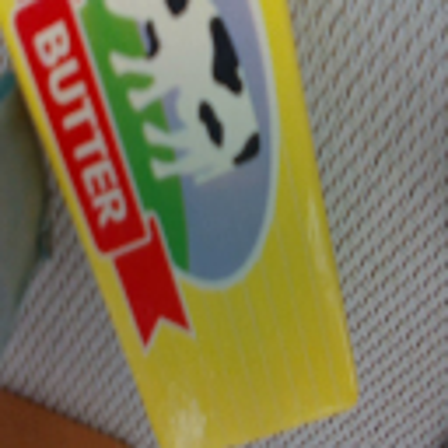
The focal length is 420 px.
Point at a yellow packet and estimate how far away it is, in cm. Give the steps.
Location: (176, 138)
Opposite edges: (78, 230), (315, 185)
Size in the image = sqrt((315 - 78)^2 + (230 - 185)^2) = 241 px
Real size ≈ 3.6 cm
Distance from the camera = focal length * real size / size in the image = 420 * 3.6 / 241 = 6.3 cm
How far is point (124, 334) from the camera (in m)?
0.070
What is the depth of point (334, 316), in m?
0.067
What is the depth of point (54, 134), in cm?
6.1
